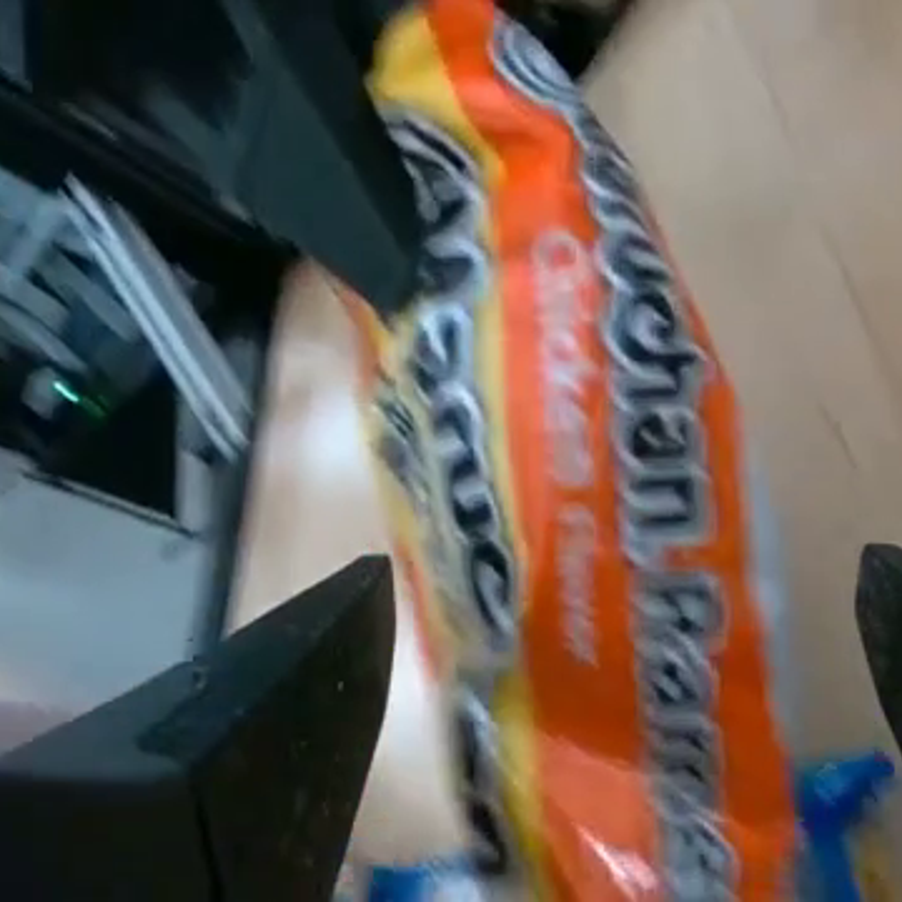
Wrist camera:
**Question:** what sideways move puts the gripper in line with the packet?
**Answer:** 1.1 cm to the left

**Question:** How far is the packet displaced vertically from the end effector's aim, in the end effector frame?
A. 2.5 cm down
B. 2.5 cm up
**Answer:** B. 2.5 cm up

**Question:** Checking: how far is the packet from my camera right now?
A. 2.1 cm
B. 4.6 cm
C. 10.0 cm
D. 21.7 cm
**Answer:** C. 10.0 cm

